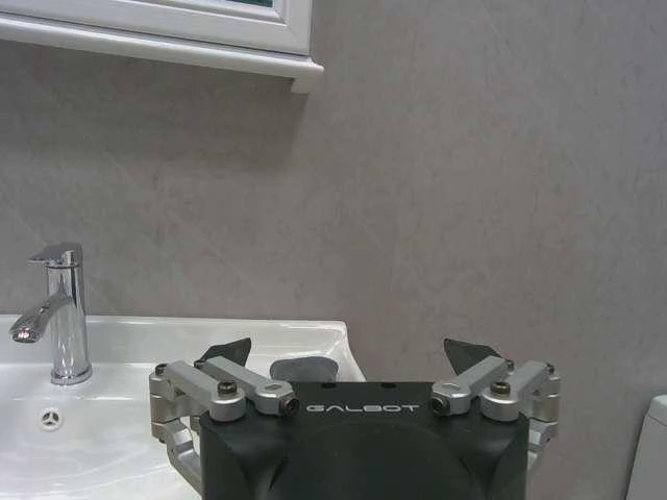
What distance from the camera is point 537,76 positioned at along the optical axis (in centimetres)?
68.2

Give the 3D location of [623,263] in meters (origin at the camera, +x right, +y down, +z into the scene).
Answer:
(0.575, 0.020, 0.781)

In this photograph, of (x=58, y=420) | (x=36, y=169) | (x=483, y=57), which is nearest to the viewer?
(x=58, y=420)

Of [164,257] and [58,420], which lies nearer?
[58,420]

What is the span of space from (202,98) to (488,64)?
46.1 centimetres

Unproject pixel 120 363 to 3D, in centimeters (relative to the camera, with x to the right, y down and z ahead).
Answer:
(-31.2, 16.6, 60.4)

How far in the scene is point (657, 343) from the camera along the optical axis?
0.829 m

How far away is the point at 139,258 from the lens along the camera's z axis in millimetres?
614

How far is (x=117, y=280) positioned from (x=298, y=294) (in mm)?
279

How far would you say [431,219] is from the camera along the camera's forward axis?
693 mm

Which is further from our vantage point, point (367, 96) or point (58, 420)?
point (367, 96)

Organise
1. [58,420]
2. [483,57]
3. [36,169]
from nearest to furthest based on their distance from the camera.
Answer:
[58,420] < [36,169] < [483,57]

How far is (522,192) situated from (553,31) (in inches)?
10.62

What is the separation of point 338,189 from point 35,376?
51.0cm

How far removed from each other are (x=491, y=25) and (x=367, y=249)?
0.416m

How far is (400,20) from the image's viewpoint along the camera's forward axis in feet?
2.049

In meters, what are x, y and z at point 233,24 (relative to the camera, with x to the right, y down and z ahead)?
(-0.112, -0.273, 0.480)

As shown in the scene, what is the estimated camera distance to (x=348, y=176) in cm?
65.3

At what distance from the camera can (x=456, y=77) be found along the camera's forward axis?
65.7 centimetres

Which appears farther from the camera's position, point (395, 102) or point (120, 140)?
point (395, 102)

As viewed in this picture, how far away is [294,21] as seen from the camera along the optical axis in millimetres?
492

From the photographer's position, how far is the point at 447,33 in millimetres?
642

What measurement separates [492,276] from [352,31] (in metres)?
0.476
